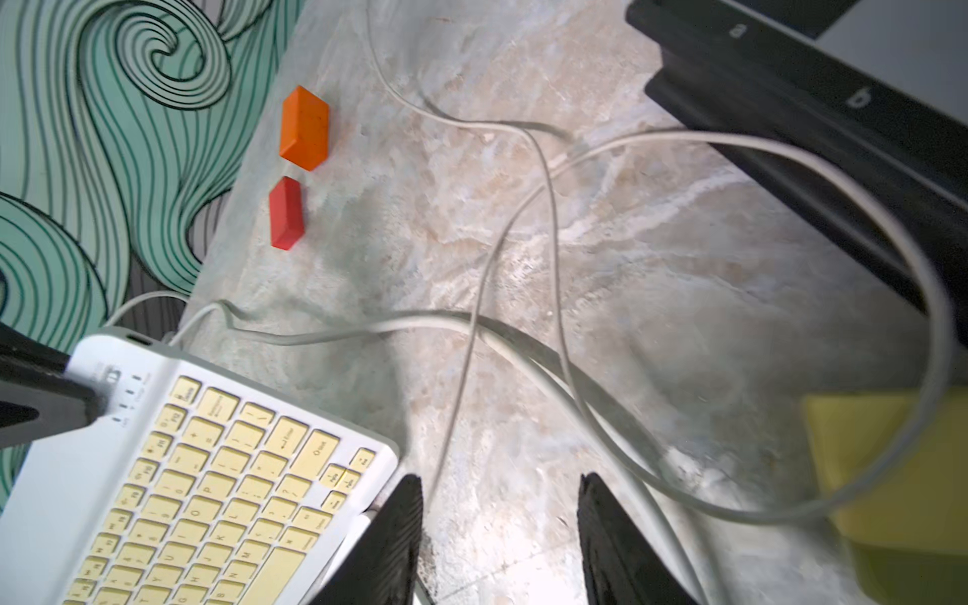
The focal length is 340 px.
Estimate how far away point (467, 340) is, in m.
0.18
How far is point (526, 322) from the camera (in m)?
0.17
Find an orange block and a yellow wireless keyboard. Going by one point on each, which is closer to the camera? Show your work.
Orange block: pixel (304, 145), depth ≈ 29.7 cm
Yellow wireless keyboard: pixel (199, 500), depth ≈ 17.6 cm
Comparison: 17.6 < 29.7
Closer: yellow wireless keyboard
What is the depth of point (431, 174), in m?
0.22
